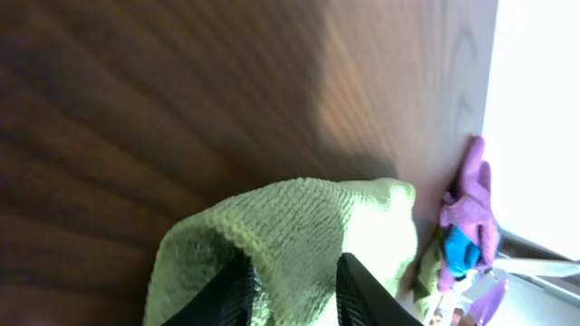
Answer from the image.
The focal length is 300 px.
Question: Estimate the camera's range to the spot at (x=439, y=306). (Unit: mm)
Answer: 1150 millimeters

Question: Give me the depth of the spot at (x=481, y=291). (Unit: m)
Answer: 1.197 meters

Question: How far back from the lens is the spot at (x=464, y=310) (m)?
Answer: 1.566 meters

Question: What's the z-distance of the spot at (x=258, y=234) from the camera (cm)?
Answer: 8.0 centimeters

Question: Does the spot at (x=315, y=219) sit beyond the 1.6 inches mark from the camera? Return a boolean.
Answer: true

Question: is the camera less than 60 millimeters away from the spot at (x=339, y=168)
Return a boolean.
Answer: false

